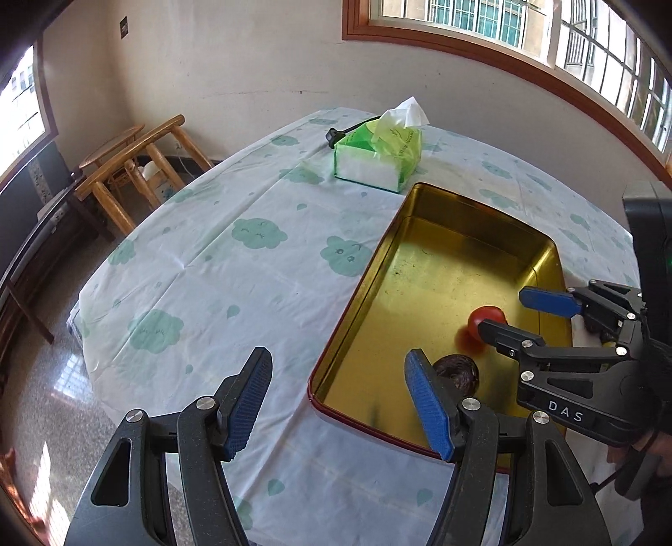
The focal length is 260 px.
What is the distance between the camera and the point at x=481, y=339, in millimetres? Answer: 164 millimetres.
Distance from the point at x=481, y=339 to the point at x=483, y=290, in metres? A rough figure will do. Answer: 0.08 metres.
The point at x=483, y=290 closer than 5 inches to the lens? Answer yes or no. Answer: No.
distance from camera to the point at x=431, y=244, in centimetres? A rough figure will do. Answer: 26 centimetres.
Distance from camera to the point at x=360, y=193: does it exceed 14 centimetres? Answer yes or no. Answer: Yes.
